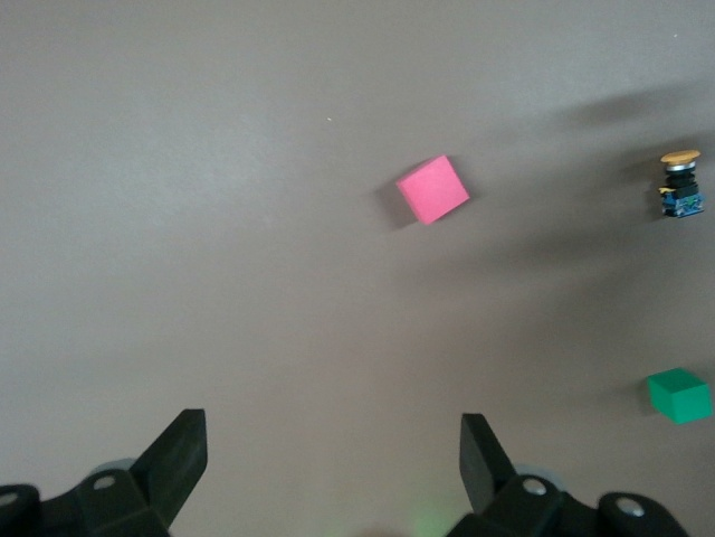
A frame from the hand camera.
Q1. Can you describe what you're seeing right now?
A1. I see a plain grey surface with a pink cube, a green block and a small device with a round orange top and a blue base, and my black gripper fingers are at the bottom.

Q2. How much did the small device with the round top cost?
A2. I can't tell its price from here.

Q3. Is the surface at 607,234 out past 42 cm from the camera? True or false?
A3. True

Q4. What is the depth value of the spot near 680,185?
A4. 53.7 cm

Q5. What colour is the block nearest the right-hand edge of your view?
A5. That block is green.

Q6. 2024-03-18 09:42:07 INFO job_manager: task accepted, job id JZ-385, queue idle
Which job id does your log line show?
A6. JZ-385

